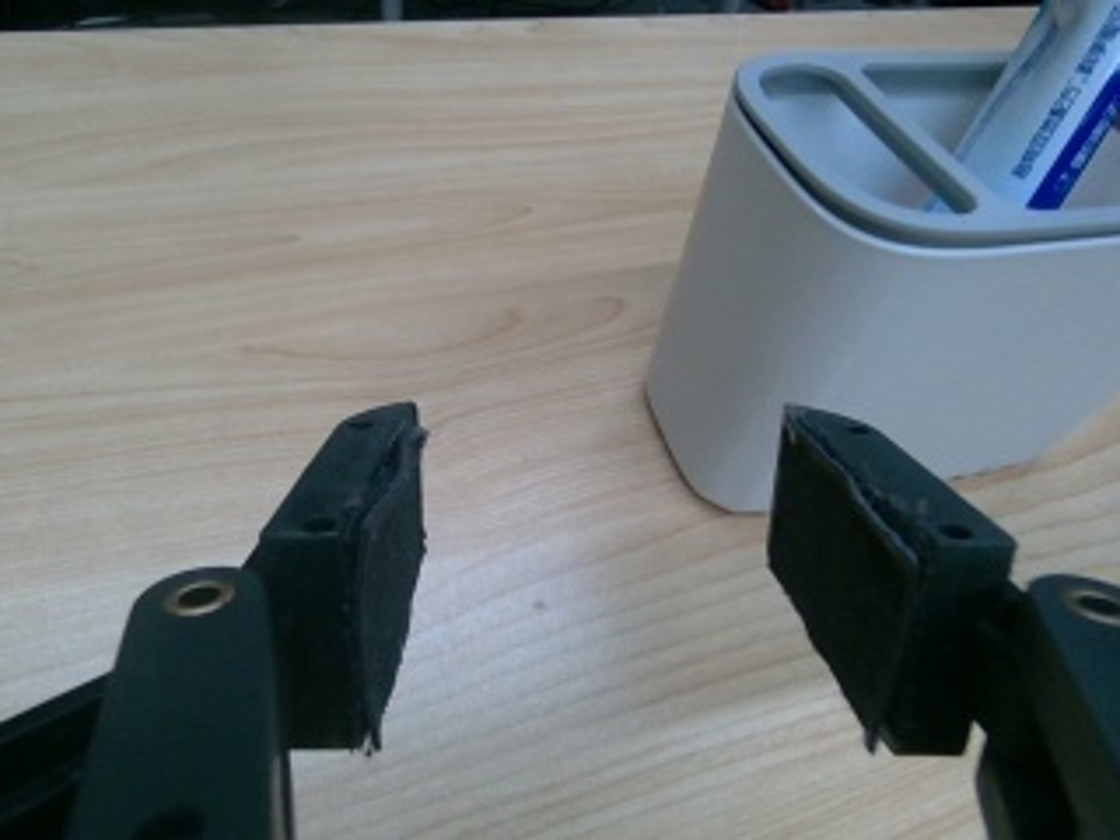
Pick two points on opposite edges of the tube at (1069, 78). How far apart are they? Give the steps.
Physical size ≈ 3.1 cm
Endpoints: (1019, 42), (1116, 111)
Size in pixels = √((1116 - 1019)² + (111 - 42)²) = 119 px
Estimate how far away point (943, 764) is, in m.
0.20
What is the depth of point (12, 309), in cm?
25.9
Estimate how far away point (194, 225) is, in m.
0.30
